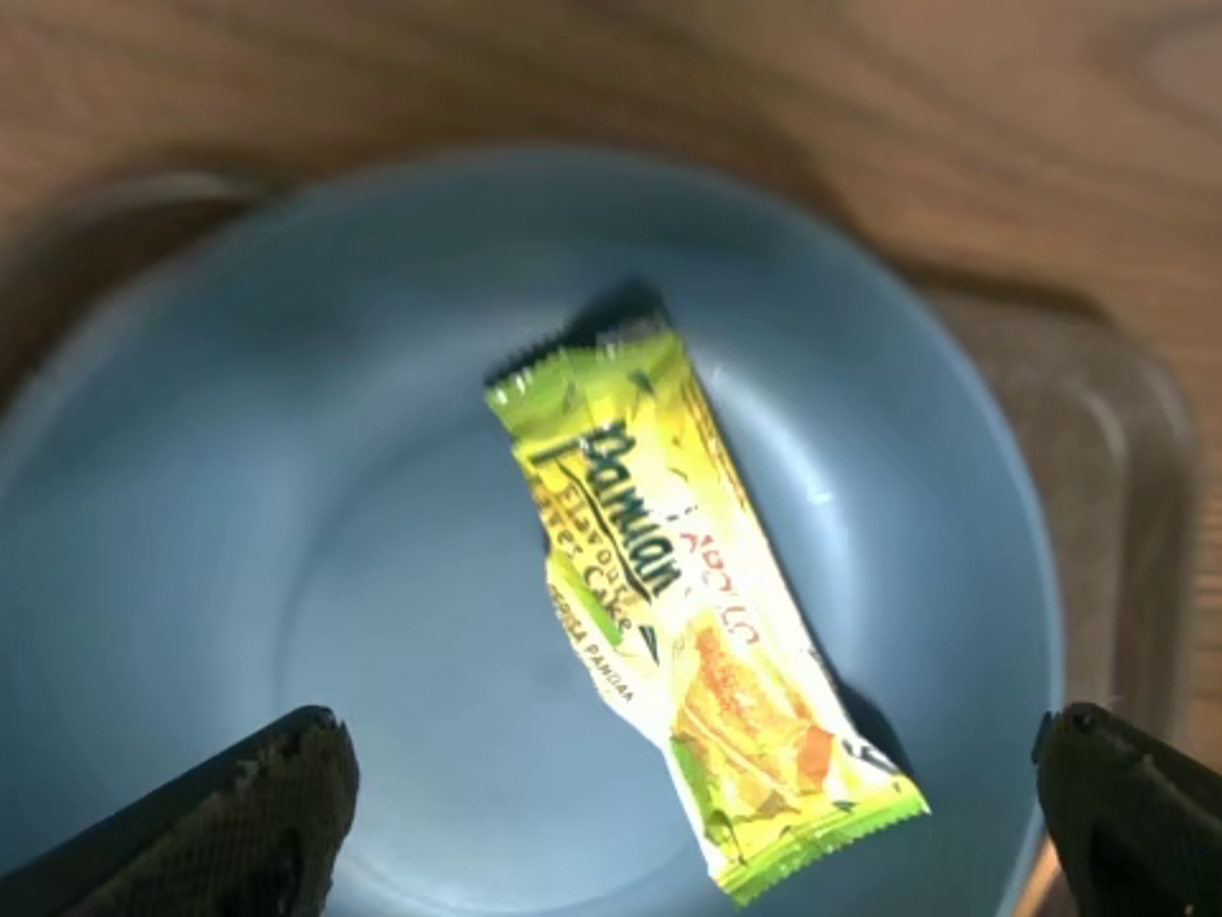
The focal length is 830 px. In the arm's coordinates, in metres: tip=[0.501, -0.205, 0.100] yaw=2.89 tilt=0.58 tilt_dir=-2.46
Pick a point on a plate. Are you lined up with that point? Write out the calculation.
Plate: at (235, 546)
Going straight down, the gripper lands at: (528, 611)
Error right in the picture ≈ -0.057 m
Error up in the picture ≈ 0.016 m
Picture right, in the arm's axes = (cos(yaw), sin(yaw)) = (cos(2.89), sin(2.89)) = (-0.969, 0.249)
Picture up, in the arm's axes = (-sin(yaw), cos(yaw)) = (-0.249, -0.969)
Move = error right · picture right + error up · picture up = -0.057 · (-0.969, 0.249) + 0.016 · (-0.249, -0.969) = (0.051, -0.030) m
Goal = tip + move = (0.501, -0.205) + (0.051, -0.030) = (0.552, -0.235) m
Distance to move = √(0.051² + (-0.030)²) = 0.059 m
Lined up (within 0.02 m)? 0.059 ≥ 0.02, so no
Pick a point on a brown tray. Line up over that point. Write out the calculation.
Brown tray: at (1088, 393)
Going straight down, the gripper lands at: (528, 611)
Error right in the picture ≈ 0.162 m
Error up in the picture ≈ 0.056 m
Picture right, in the arm's axes = (cos(yaw), sin(yaw)) = (cos(2.89), sin(2.89)) = (-0.969, 0.249)
Picture up, in the arm's axes = (-sin(yaw), cos(yaw)) = (-0.249, -0.969)
Move = error right · picture right + error up · picture up = 0.162 · (-0.969, 0.249) + 0.056 · (-0.249, -0.969) = (-0.171, -0.014) m
Goal = tip + move = (0.501, -0.205) + (-0.171, -0.014) = (0.330, -0.219) m
Distance to move = √((-0.171)² + (-0.014)²) = 0.172 m
Already lined up (within 0.02 m)? 0.172 ≥ 0.02, so no
